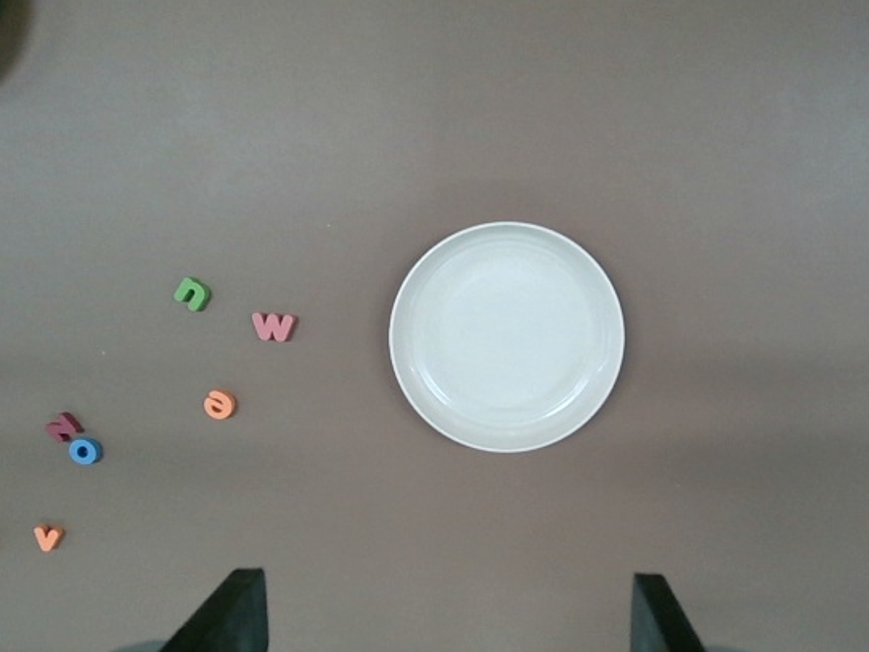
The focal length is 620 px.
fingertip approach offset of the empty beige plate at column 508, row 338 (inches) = 15.3
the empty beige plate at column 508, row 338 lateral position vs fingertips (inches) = 1.0 right
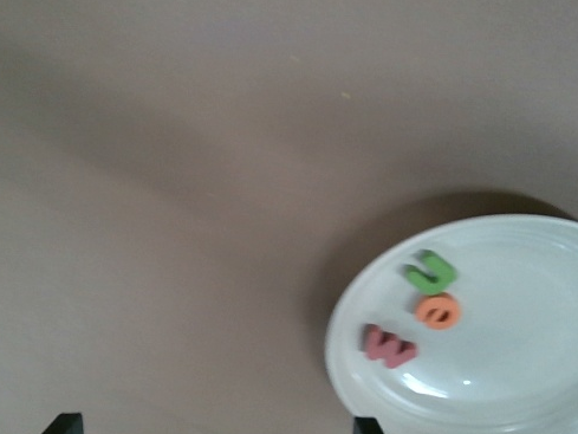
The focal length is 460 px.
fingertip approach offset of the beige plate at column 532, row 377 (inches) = 5.5
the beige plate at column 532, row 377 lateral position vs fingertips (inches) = 8.0 right
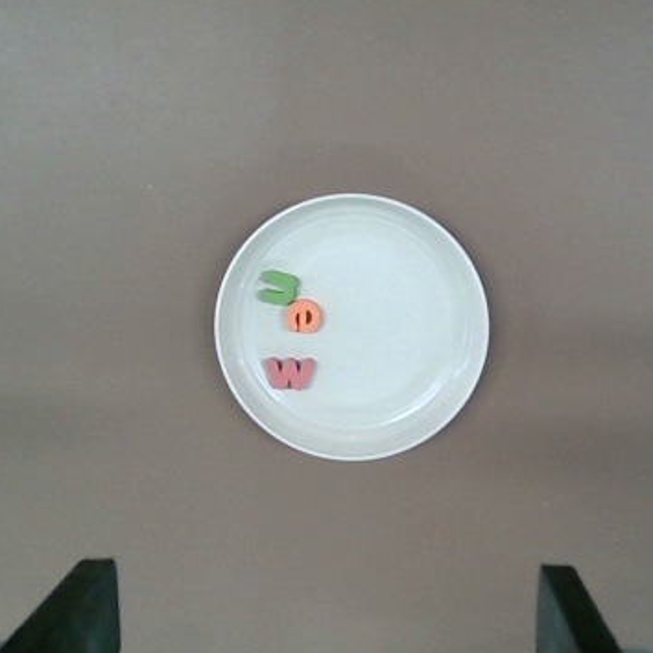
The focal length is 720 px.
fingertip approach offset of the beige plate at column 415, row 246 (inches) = 14.5
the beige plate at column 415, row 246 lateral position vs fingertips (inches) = 1.6 right
